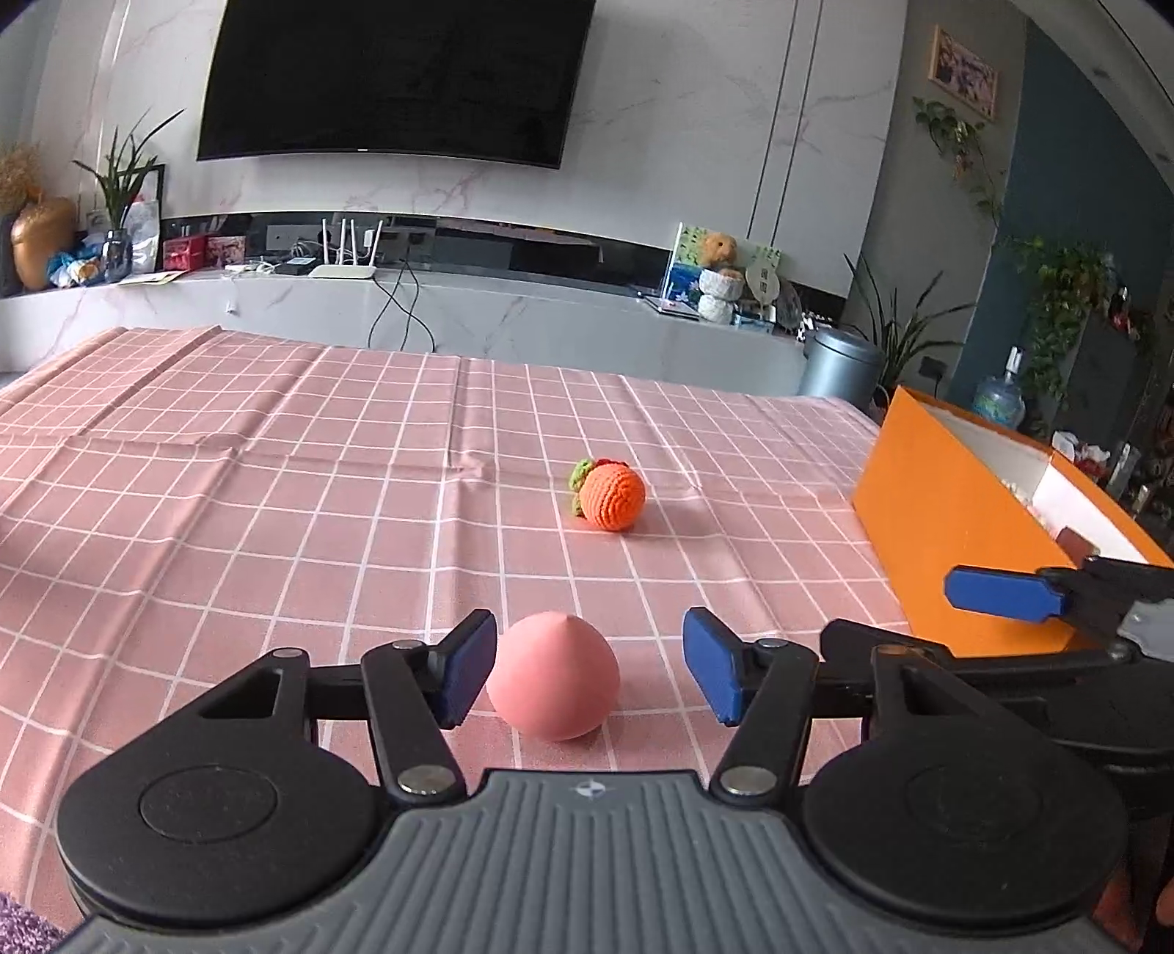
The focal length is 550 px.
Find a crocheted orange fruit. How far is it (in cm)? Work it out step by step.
Location: (609, 492)
Edges: (570, 485), (644, 503)
Size in the image = √((644 − 570)² + (503 − 485)²) = 76 px
Physical size ≈ 4.9 cm
Depth = focal length × physical size ÷ size in the image = 550 × 4.9 ÷ 76 = 35.5 cm
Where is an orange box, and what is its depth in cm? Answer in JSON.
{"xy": [935, 505], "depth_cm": 31.8}
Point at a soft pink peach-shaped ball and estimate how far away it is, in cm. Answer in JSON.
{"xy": [552, 684], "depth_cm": 19.1}
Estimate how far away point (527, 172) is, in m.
1.526
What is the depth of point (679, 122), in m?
1.491
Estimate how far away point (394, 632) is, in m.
0.246
